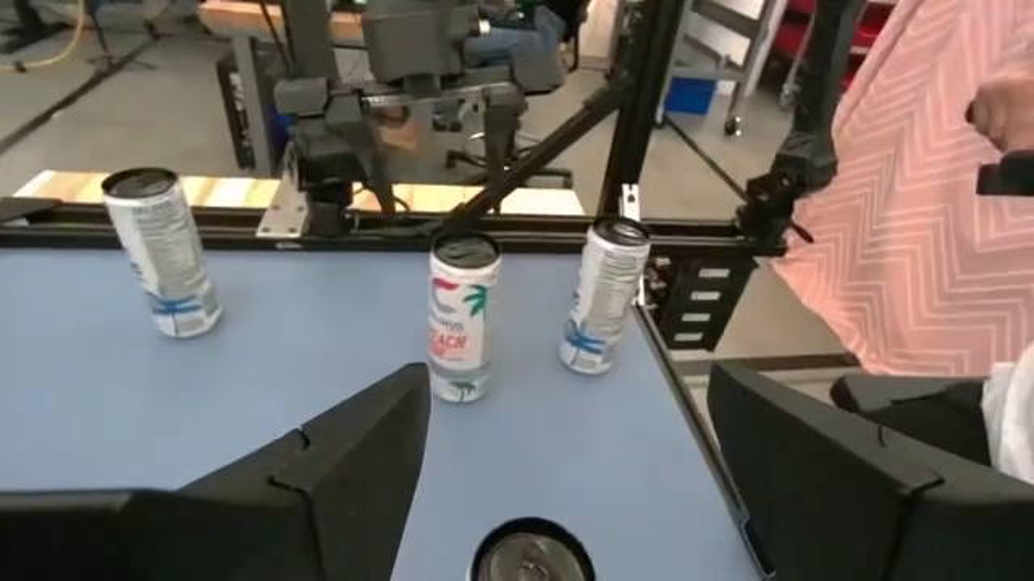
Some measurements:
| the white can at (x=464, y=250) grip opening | 5.1 centimetres |
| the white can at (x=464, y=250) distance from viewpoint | 42.1 centimetres |
